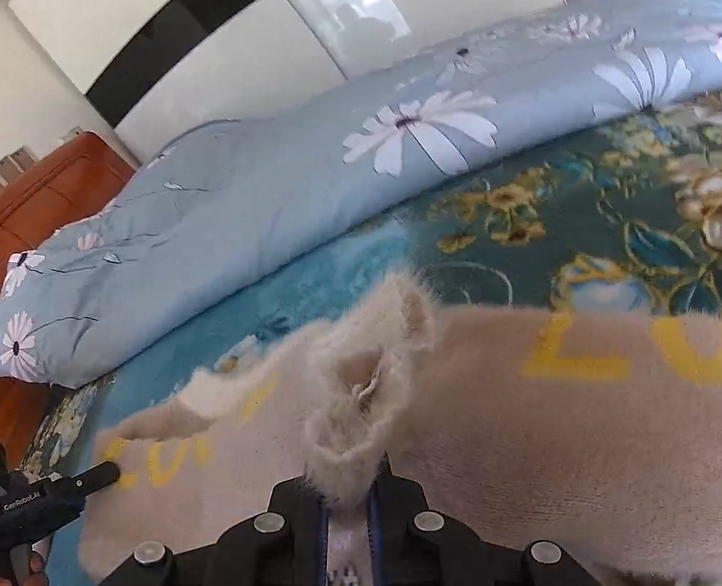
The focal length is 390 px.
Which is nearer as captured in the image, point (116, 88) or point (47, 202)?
point (47, 202)

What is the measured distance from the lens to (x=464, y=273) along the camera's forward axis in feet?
0.919

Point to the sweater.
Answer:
[361, 408]

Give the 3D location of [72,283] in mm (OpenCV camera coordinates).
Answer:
(-681, -50, 725)

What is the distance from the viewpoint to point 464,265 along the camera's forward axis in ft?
0.937

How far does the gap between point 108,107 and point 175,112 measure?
16.64 inches

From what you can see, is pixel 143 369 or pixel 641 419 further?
pixel 143 369

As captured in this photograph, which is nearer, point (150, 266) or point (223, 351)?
point (223, 351)

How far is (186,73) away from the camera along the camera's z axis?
4.665 ft

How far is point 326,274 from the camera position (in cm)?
39.2

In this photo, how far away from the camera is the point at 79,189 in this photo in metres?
1.166

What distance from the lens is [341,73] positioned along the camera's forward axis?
1.448 m

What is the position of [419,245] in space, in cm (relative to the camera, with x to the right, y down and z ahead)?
(5.2, -4.3, 33.9)

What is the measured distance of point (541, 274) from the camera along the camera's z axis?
23.6 cm

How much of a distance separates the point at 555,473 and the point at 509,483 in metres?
0.017

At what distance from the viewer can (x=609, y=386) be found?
0.397 ft

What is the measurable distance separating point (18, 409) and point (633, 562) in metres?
1.245

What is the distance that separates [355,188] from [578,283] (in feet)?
0.839
